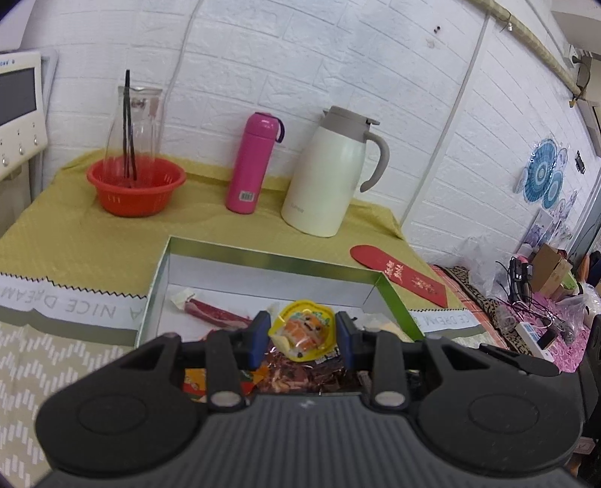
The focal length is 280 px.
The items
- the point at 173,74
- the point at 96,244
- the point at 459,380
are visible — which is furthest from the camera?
the point at 173,74

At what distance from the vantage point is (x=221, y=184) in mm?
566

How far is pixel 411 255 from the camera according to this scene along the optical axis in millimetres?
671

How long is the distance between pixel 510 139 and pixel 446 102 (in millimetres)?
358

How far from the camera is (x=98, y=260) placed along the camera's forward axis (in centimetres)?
28.6

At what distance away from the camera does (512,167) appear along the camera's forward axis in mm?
811

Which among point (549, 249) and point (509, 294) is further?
point (549, 249)

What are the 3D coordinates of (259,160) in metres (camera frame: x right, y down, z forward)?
(-0.094, -0.167, 0.499)

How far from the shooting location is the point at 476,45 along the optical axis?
51.8cm

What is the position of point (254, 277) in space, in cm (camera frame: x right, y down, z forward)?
(-6.6, 3.3, 32.9)

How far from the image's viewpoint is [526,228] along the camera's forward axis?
106.3 centimetres

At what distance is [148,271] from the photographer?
1.023 feet

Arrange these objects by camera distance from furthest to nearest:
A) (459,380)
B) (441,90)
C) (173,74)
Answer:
(441,90) > (173,74) > (459,380)

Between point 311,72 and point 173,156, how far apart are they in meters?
0.332

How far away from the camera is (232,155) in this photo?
0.549 meters

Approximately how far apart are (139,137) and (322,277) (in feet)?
1.173

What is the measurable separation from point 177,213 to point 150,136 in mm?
146

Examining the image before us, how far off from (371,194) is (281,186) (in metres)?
0.244

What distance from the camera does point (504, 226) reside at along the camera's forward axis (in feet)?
3.232

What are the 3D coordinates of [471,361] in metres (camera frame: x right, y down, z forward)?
(0.054, 0.037, 0.077)

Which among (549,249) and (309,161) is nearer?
(309,161)

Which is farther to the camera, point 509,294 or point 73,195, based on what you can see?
point 509,294

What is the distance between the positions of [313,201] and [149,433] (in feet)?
1.699
